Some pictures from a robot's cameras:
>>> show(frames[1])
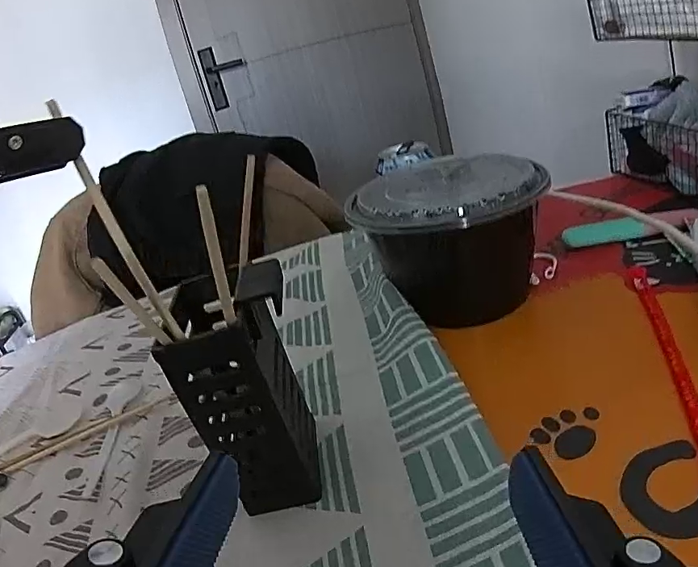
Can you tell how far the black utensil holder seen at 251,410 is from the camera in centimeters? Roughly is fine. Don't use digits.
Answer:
twenty-three centimetres
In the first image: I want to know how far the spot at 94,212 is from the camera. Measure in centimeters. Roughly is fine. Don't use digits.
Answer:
sixty-six centimetres
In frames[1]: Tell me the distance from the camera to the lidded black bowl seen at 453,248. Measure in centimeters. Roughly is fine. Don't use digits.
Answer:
thirty-five centimetres
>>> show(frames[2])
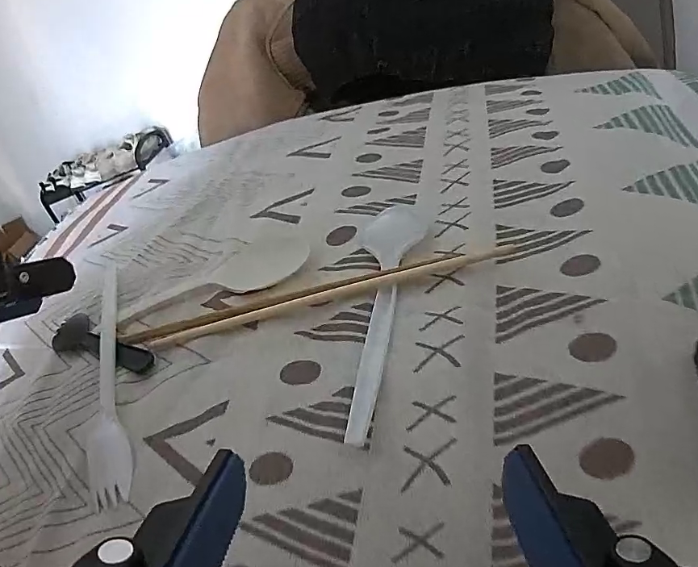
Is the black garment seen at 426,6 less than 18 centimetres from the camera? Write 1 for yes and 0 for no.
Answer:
0
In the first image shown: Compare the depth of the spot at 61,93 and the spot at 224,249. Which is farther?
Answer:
the spot at 61,93
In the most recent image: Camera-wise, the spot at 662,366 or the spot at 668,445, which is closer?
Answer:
the spot at 668,445
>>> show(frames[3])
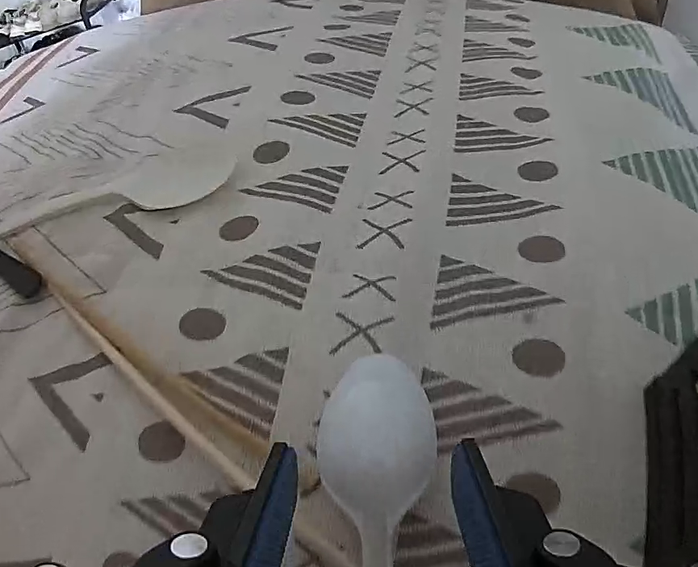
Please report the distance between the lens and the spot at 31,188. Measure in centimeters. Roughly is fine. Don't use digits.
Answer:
twenty-four centimetres
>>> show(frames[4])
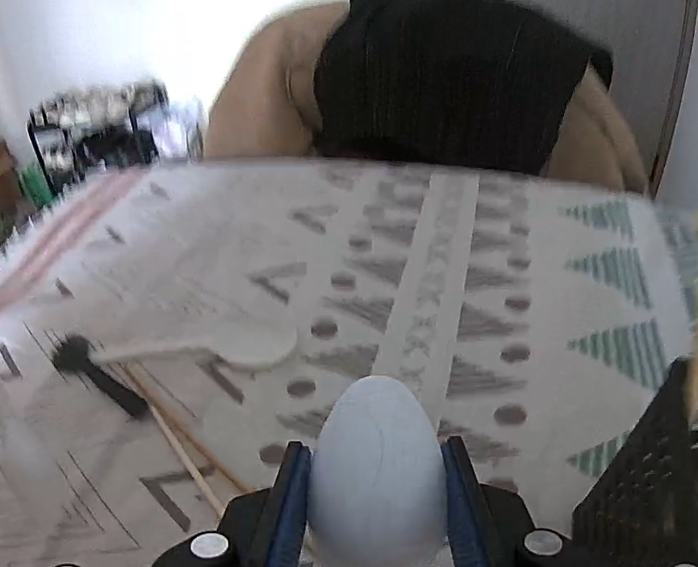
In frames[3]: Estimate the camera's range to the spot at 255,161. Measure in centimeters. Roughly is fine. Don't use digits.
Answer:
twenty-three centimetres
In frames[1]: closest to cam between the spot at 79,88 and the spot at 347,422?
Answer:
the spot at 347,422
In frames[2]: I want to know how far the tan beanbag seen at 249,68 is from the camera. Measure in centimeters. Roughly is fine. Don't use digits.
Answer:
fifty-two centimetres
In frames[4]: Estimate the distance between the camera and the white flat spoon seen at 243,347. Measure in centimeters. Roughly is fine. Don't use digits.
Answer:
thirty-one centimetres
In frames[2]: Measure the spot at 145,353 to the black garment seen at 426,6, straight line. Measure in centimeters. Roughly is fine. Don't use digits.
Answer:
forty-one centimetres
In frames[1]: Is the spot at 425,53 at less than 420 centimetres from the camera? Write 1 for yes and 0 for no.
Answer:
1
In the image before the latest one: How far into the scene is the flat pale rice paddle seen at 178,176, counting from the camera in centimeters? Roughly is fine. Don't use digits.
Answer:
twenty-two centimetres
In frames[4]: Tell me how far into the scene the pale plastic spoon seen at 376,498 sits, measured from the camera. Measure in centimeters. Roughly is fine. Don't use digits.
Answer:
ten centimetres
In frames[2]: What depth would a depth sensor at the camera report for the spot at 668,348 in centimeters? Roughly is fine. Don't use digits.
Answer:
sixteen centimetres
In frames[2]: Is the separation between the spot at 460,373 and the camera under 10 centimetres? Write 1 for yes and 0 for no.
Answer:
0
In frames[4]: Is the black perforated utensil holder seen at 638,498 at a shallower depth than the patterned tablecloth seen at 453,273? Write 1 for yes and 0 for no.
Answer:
1
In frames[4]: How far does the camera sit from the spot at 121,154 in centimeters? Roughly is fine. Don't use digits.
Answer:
one hundred seventy-three centimetres
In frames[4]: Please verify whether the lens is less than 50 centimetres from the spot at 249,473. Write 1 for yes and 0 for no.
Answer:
1
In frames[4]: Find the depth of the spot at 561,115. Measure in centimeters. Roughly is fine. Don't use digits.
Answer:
forty-six centimetres
